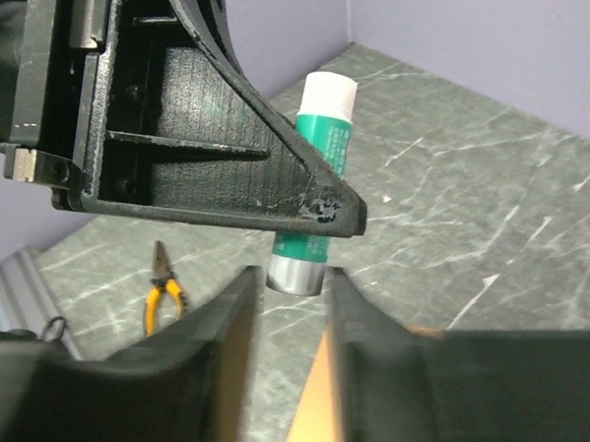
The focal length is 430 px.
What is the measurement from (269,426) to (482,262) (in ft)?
1.024

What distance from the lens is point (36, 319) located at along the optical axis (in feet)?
1.941

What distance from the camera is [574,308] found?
0.458 meters

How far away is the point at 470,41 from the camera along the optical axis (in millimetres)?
671

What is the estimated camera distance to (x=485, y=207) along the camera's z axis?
56.3 cm

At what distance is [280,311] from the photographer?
20.77 inches

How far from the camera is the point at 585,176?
561mm

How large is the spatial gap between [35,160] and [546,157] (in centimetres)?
64.5

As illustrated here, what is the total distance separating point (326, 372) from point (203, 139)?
0.386m

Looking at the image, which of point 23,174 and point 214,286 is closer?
point 23,174

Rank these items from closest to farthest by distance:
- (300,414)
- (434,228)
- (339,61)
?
1. (300,414)
2. (434,228)
3. (339,61)

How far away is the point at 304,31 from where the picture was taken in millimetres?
804

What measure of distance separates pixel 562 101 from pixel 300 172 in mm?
632

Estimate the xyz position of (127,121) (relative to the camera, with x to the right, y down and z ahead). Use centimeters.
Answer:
(-5.2, -3.1, 13.5)

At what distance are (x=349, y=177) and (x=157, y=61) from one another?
1.700 feet

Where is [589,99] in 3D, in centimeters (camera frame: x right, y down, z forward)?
(40.9, -16.8, 57.4)

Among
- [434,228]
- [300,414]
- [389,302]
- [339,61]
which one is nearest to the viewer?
[300,414]

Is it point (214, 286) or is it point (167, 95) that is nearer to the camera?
point (167, 95)

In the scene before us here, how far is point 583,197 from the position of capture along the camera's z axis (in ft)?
1.776

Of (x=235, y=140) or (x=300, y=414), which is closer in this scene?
(x=235, y=140)

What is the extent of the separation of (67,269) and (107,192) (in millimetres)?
588

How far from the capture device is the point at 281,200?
0.134 metres

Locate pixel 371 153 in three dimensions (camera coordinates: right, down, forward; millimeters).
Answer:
(120, -106, 666)
